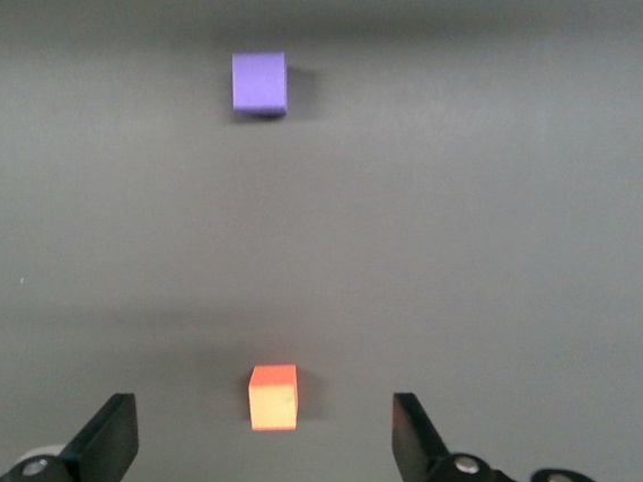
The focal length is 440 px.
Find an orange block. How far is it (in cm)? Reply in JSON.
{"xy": [273, 383], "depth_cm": 58.6}
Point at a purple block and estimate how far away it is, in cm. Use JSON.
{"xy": [257, 72], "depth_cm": 51.1}
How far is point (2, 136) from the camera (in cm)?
60.5
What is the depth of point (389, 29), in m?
0.549
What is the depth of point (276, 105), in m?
0.519
